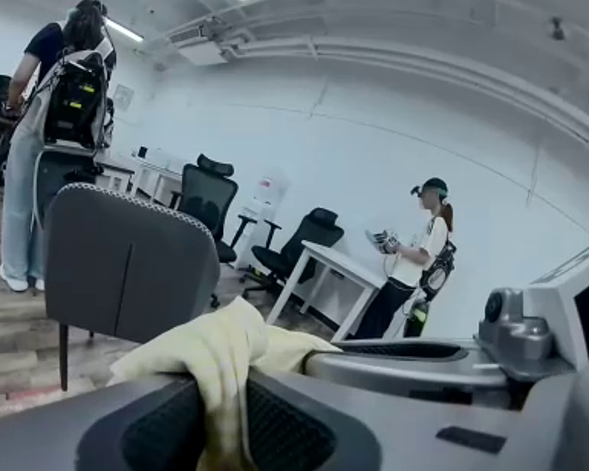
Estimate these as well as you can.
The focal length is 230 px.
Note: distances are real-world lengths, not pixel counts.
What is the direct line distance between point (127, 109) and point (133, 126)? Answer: 0.41 m
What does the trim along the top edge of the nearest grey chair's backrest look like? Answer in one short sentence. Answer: It has a patterned trim of small light and dark marks.
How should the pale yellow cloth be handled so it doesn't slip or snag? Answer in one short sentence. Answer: Pinch a thick fold of it firmly and move slowly, keeping the loose ends clear of other things.
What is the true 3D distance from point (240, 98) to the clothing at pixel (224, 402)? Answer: 3.88 m
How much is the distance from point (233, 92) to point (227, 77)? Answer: 0.43 m
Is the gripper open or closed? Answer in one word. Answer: Closed
